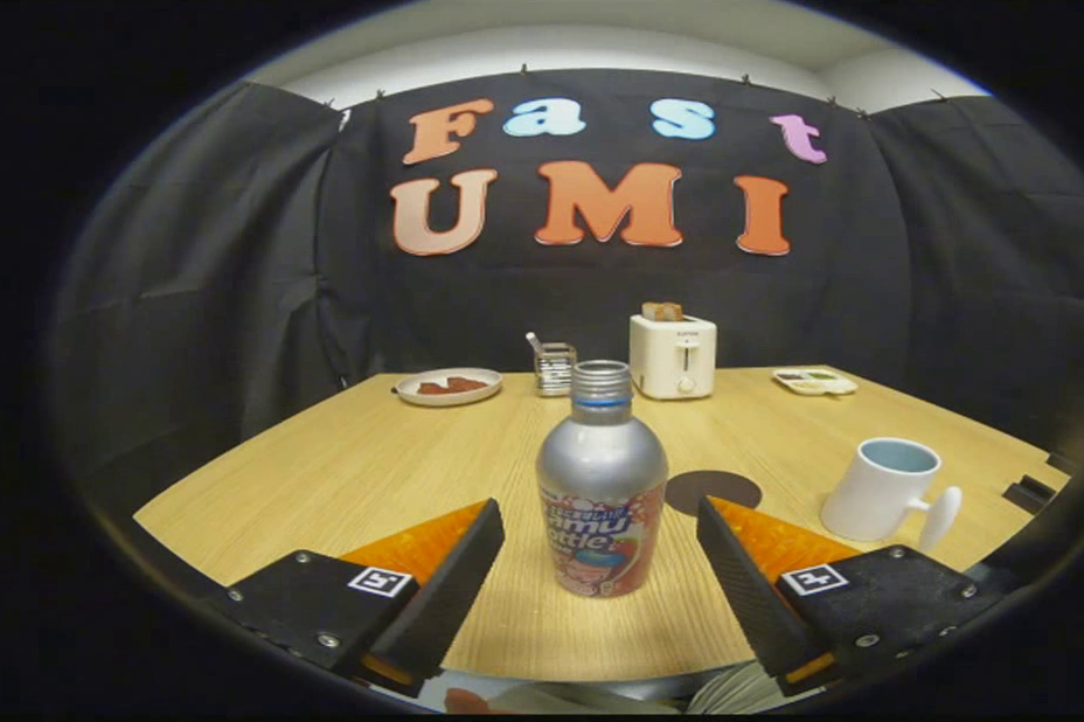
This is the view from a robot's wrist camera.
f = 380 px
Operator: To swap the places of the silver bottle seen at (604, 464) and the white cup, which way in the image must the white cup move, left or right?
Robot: Left.
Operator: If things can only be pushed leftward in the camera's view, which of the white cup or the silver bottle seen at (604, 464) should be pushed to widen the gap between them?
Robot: The silver bottle.
